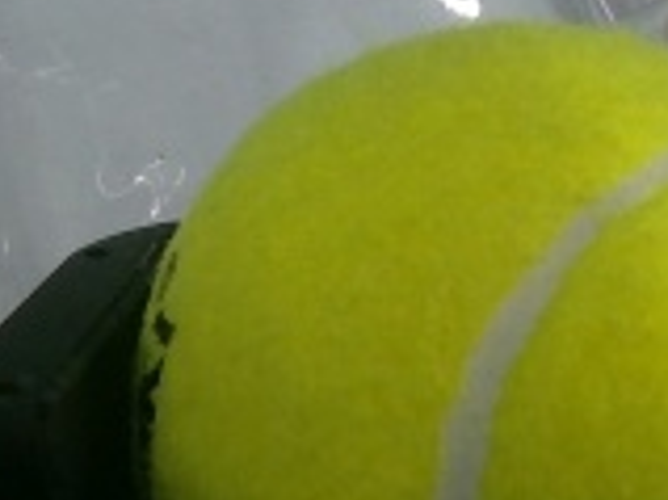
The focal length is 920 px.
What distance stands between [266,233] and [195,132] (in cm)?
22.6

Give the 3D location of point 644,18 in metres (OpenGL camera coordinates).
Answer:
(0.097, 0.072, -0.280)

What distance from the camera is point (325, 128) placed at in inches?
3.02

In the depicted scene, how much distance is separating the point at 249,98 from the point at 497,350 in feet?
0.785

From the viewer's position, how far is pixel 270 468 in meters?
0.067

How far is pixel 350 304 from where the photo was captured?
6.7 cm

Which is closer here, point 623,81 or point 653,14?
point 623,81

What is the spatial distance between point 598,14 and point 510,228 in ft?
0.787

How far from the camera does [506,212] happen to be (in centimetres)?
6.7

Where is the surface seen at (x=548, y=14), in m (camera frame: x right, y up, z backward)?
(0.068, 0.074, -0.286)

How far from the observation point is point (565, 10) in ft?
0.937

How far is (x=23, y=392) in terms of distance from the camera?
0.240 ft

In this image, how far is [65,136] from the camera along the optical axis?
29.8 centimetres

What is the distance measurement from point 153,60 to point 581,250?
251 mm

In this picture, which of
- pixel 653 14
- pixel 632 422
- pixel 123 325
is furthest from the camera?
pixel 653 14

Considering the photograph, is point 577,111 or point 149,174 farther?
point 149,174

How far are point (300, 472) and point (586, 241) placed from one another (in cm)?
2.7

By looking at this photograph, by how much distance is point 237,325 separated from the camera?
0.234 ft

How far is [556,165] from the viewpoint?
68 millimetres

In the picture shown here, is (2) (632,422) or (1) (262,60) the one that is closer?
(2) (632,422)

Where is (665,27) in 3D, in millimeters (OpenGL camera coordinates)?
(104, 69, -279)

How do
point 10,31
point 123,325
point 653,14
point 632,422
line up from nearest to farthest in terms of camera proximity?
1. point 632,422
2. point 123,325
3. point 653,14
4. point 10,31

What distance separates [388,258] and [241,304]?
1.3cm
